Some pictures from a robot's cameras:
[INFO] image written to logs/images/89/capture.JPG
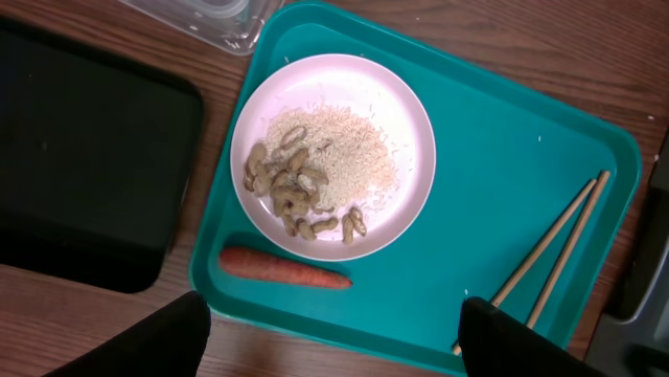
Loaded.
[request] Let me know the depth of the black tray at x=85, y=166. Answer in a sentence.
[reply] Seen from the camera, the black tray at x=85, y=166 lies at a depth of 299 mm.
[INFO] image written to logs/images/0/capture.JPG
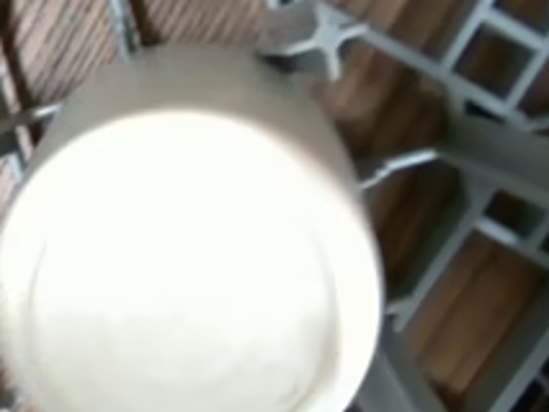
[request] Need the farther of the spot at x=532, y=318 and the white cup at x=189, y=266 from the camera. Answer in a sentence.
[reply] Ranking the spot at x=532, y=318 and the white cup at x=189, y=266 by depth, the farther comes out as the spot at x=532, y=318.
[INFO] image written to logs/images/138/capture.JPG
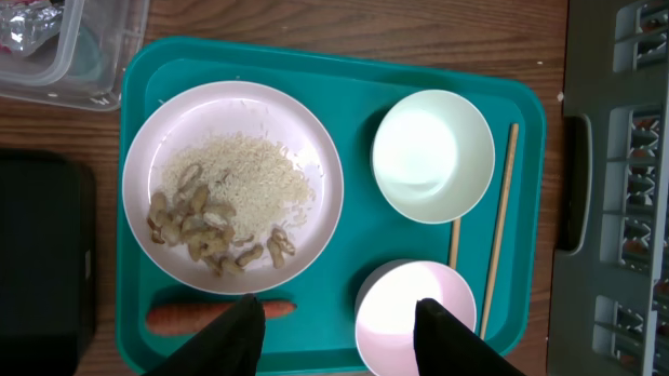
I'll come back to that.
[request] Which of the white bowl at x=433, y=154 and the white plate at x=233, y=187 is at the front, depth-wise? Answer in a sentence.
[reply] Of the white bowl at x=433, y=154 and the white plate at x=233, y=187, nearest the camera position is the white plate.
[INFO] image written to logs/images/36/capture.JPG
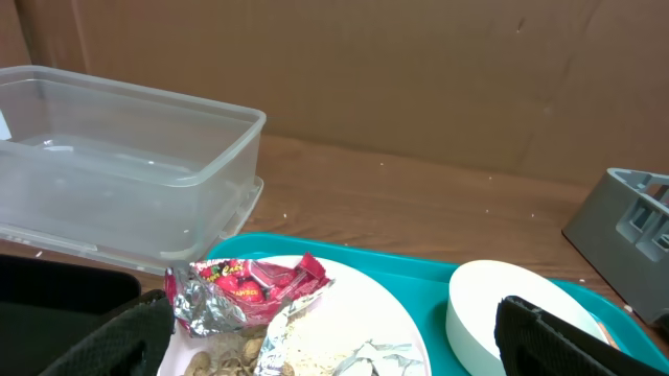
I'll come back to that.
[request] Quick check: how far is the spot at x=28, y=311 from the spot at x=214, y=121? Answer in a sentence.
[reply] The real-world distance between the spot at x=28, y=311 and the spot at x=214, y=121 is approximately 248 mm.
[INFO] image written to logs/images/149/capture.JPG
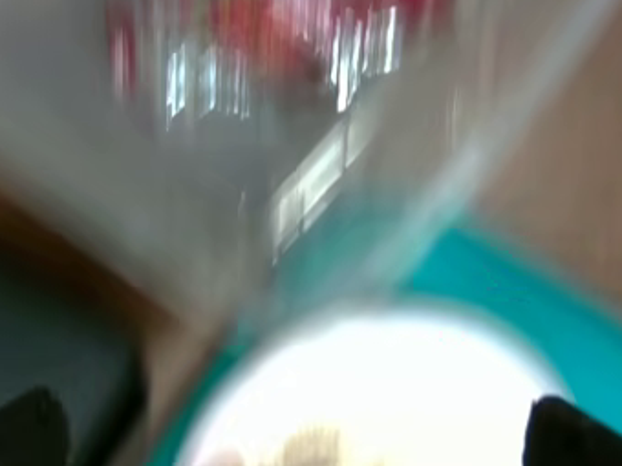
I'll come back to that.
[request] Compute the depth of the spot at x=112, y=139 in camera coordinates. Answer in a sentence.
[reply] From the look of it, the spot at x=112, y=139 is 231 mm from the camera.
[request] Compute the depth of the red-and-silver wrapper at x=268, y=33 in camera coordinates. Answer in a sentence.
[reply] The image puts the red-and-silver wrapper at x=268, y=33 at a depth of 236 mm.
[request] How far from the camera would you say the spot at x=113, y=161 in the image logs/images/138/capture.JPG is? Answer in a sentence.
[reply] From the look of it, the spot at x=113, y=161 in the image logs/images/138/capture.JPG is 305 mm from the camera.
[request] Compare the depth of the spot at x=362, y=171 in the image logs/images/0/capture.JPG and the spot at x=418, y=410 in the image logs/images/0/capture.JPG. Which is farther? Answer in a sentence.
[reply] Ranking the spot at x=362, y=171 in the image logs/images/0/capture.JPG and the spot at x=418, y=410 in the image logs/images/0/capture.JPG by depth, the farther comes out as the spot at x=362, y=171 in the image logs/images/0/capture.JPG.
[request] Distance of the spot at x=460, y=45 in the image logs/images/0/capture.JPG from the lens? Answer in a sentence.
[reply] Along the camera's viewing axis, the spot at x=460, y=45 in the image logs/images/0/capture.JPG is 221 mm out.
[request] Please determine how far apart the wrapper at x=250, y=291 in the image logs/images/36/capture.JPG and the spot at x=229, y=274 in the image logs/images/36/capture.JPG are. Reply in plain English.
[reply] Straight-line distance, the wrapper at x=250, y=291 in the image logs/images/36/capture.JPG to the spot at x=229, y=274 in the image logs/images/36/capture.JPG: 22 mm.
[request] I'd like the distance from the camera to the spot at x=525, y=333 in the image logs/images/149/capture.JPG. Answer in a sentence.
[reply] From where the picture was taken, the spot at x=525, y=333 in the image logs/images/149/capture.JPG is about 275 mm away.
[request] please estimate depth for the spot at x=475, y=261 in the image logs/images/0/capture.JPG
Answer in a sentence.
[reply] The camera sees the spot at x=475, y=261 in the image logs/images/0/capture.JPG at a depth of 239 mm.
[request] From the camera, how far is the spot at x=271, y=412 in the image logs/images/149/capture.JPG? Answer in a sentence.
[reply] From the lens, the spot at x=271, y=412 in the image logs/images/149/capture.JPG is about 253 mm away.
